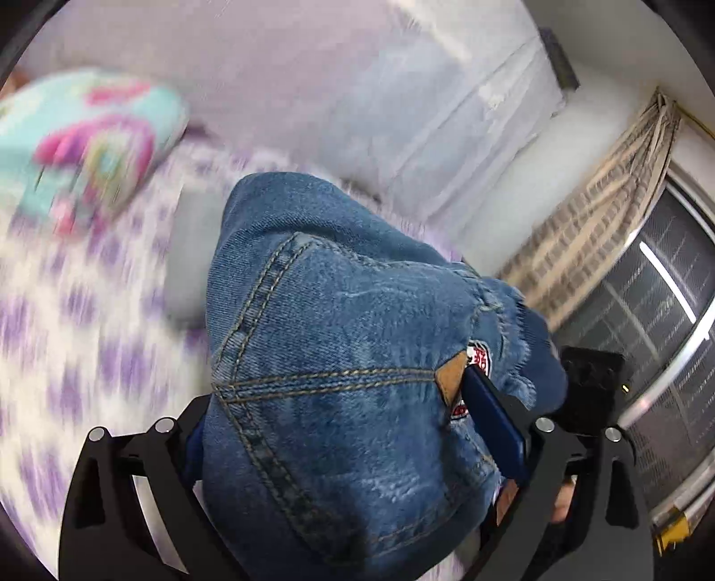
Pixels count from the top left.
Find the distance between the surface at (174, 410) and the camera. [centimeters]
21.7 centimeters, roughly.
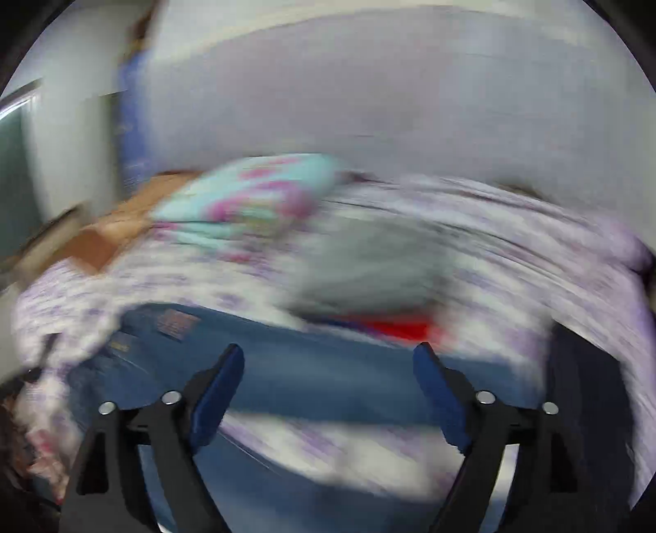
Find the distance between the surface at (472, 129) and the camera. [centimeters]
47.9 centimeters, roughly.
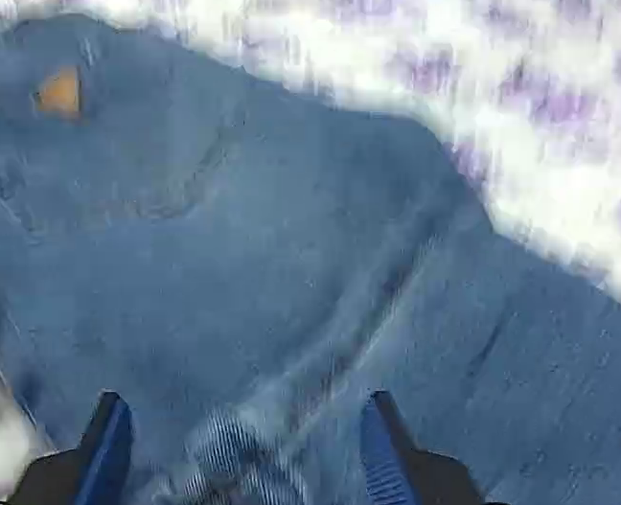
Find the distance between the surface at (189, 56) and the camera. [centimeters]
27.1 centimeters, roughly.
